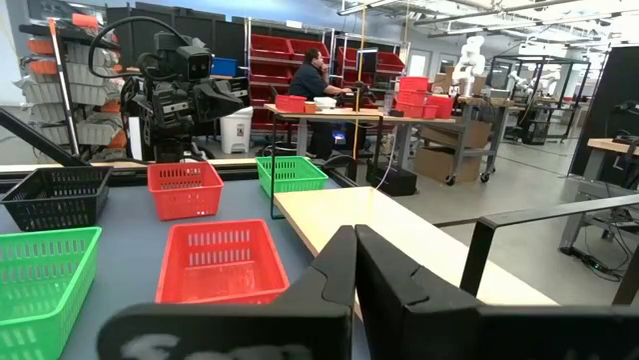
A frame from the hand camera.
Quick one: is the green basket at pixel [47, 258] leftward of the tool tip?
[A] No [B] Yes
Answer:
[B]
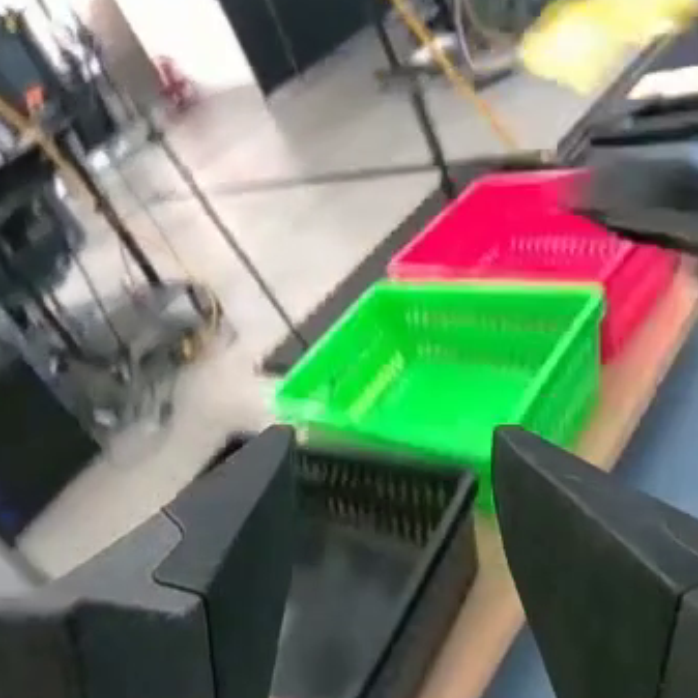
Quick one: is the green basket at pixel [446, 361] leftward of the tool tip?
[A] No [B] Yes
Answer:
[A]
